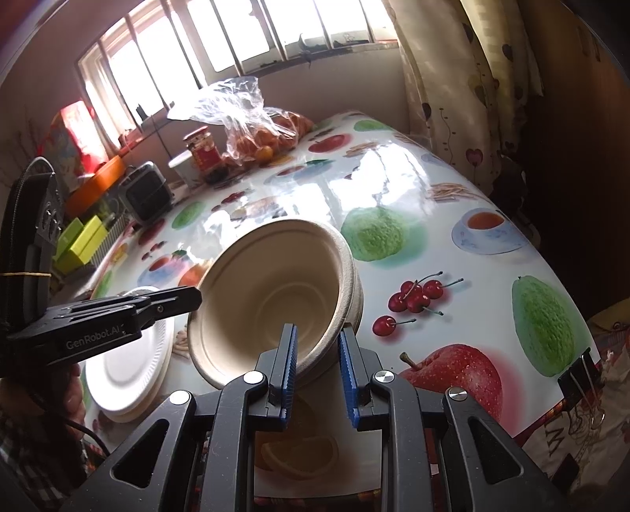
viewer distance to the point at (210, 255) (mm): 312
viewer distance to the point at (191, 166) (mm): 501
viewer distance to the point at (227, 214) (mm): 375
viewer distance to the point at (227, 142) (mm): 539
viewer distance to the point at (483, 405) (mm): 112
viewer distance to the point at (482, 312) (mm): 153
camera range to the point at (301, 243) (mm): 181
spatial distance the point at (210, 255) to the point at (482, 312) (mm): 319
